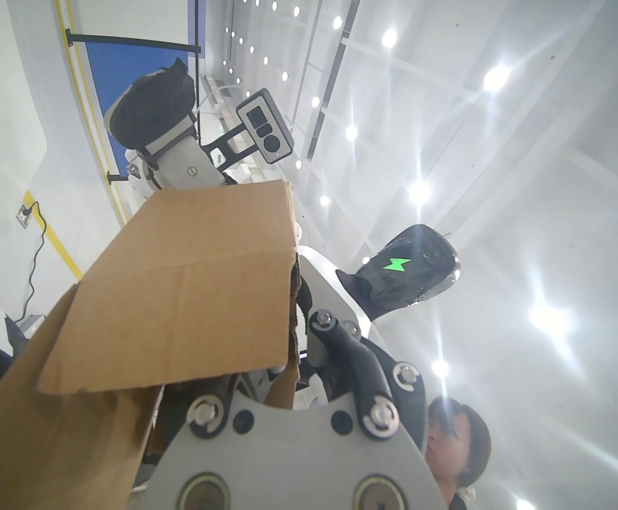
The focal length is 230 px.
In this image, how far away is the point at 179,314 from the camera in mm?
70

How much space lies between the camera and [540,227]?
2.69 meters

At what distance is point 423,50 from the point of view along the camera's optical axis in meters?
3.43

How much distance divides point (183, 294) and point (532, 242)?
13.518 feet

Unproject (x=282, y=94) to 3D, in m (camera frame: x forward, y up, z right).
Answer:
(6.051, 4.419, -0.340)

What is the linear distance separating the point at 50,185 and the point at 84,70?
4.650 ft

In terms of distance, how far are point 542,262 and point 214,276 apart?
160.79 inches

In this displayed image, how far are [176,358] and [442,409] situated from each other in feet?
2.70

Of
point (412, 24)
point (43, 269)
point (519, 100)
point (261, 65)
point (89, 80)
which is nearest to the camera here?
point (43, 269)

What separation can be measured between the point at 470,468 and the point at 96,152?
12.555 ft

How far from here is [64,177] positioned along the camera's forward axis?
1.76 metres

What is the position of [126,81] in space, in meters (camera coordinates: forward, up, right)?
(2.209, 1.822, -1.737)

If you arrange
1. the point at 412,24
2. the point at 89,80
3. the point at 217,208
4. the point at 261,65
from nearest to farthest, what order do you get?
the point at 217,208, the point at 89,80, the point at 412,24, the point at 261,65

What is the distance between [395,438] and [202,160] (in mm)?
226

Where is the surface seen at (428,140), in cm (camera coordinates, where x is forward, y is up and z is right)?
(375.6, 199.1, 223.7)

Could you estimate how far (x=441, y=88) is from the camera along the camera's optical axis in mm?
3370

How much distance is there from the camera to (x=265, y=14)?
18.109 feet

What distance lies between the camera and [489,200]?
10.618 ft

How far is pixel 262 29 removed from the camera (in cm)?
586.0

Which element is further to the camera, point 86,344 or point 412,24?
point 412,24

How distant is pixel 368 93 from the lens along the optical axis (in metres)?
4.41

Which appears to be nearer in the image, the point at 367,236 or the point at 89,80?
the point at 89,80

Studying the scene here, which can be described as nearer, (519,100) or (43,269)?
(43,269)
